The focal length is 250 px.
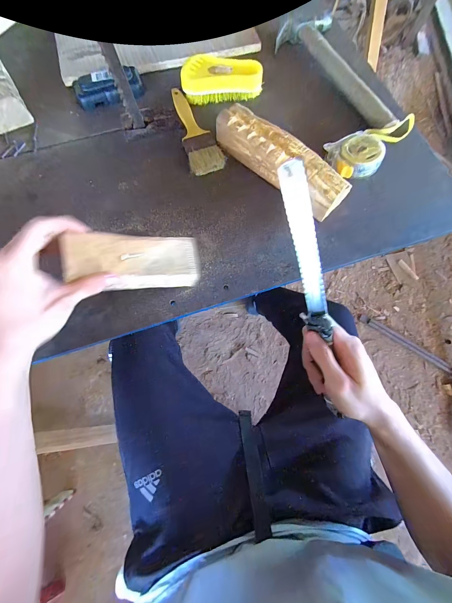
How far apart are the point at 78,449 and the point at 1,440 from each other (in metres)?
0.868

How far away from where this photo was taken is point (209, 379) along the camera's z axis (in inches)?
39.16

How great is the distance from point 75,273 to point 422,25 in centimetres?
233.0

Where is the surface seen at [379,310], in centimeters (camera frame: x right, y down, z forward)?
(66.8, 4.0, 108.9)

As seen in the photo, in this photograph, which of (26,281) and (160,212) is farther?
(160,212)

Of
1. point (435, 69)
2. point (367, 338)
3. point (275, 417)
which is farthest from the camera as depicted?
point (435, 69)

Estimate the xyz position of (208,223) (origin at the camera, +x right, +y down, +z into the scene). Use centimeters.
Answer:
(-2.5, -10.9, 34.8)

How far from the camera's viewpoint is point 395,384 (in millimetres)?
1011

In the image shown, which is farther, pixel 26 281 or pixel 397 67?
pixel 397 67

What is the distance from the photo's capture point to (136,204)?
1.162 ft

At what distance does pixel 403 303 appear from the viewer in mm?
1108

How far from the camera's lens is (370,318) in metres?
1.070

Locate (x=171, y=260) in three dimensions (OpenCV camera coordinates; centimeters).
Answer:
(-6.3, -4.7, 28.8)

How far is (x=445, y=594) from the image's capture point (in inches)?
8.77

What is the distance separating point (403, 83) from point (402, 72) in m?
0.071

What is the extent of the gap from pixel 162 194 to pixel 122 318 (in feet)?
0.609

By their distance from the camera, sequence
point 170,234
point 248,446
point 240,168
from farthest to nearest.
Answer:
point 248,446 > point 240,168 > point 170,234

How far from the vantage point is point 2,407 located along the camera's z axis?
8.75 inches

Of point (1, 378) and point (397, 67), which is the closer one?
point (1, 378)

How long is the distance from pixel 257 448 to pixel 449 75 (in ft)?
7.092

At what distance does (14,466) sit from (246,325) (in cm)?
88.7

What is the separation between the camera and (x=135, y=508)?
15.11 inches

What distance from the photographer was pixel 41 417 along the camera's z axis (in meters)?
0.829
